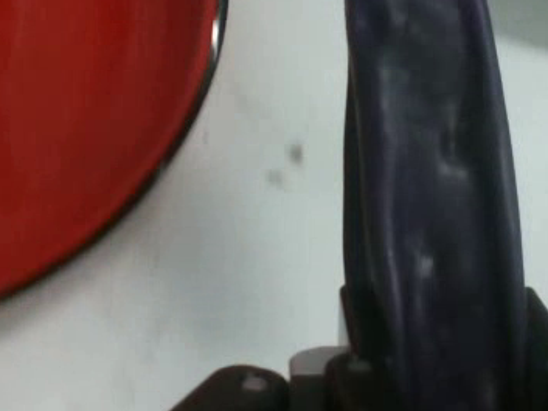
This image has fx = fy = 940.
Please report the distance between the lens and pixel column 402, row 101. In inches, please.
Roughly 6.2 in

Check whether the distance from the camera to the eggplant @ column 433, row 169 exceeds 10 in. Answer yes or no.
No

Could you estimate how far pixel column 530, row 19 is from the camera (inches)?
Roughly 13.0 in

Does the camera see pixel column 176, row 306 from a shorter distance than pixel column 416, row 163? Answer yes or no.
No

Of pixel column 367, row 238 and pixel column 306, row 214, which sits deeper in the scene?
Pixel column 306, row 214

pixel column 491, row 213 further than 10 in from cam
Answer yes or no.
No

